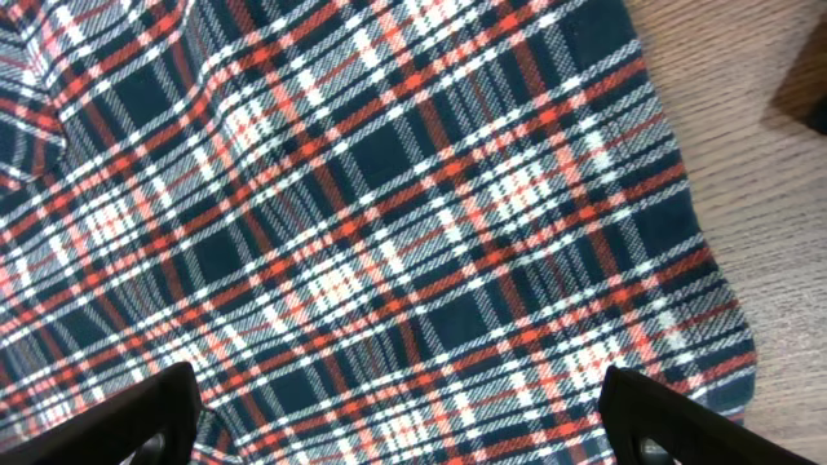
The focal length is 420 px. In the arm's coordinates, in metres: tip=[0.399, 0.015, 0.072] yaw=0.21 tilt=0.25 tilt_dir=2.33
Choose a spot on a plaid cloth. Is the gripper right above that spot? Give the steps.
Plaid cloth: pixel (345, 204)
Spot straight below the gripper: (436, 274)
Offset right in the picture ≈ -0.038 m
Offset up in the picture ≈ 0.028 m
Picture right, in the arm's axes = (cos(yaw), sin(yaw)) = (cos(0.21), sin(0.21)) = (0.978, 0.208)
Picture up, in the arm's axes = (-sin(yaw), cos(yaw)) = (-0.208, 0.978)
Move = offset right × picture right + offset up × picture up = -0.038 × (0.978, 0.208) + 0.028 × (-0.208, 0.978) = (-0.043, 0.019) m
Target = tip + move = (0.399, 0.015) + (-0.043, 0.019) = (0.356, 0.034) m
Distance to move = √((-0.043)² + 0.019²) = 0.047 m
Lined up (within 0.02 m)? 0.047 ≥ 0.02, so no
